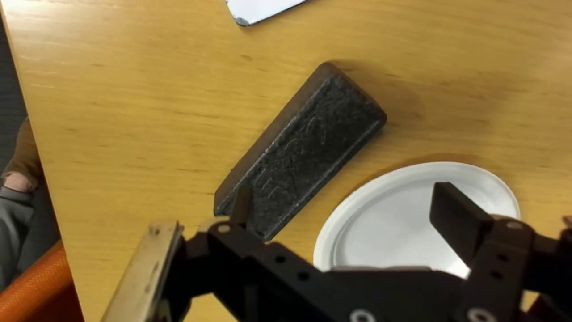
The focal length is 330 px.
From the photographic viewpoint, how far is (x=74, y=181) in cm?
23.7

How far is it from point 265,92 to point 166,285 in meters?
0.15

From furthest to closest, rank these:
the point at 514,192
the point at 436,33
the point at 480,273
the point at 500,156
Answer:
the point at 514,192 > the point at 500,156 > the point at 436,33 > the point at 480,273

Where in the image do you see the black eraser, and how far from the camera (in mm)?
(308, 147), 210 mm

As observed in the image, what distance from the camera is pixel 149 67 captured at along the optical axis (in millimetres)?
201

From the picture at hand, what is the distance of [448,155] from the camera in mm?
252

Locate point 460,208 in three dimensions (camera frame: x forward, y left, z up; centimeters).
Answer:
(13.5, -7.2, -1.9)

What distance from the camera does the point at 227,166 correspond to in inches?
9.47

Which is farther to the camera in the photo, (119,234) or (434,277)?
(119,234)

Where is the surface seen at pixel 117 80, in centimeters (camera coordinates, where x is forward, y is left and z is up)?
(20.4, 10.5, 5.1)

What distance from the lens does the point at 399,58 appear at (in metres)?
0.21

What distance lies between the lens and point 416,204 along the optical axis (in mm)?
269

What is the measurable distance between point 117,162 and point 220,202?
79mm

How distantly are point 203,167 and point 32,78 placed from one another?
11.6cm

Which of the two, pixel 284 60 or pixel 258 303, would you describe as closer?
pixel 258 303

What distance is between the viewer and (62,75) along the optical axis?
200mm

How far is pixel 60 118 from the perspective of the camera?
213 millimetres

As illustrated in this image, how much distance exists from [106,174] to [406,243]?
0.25 meters
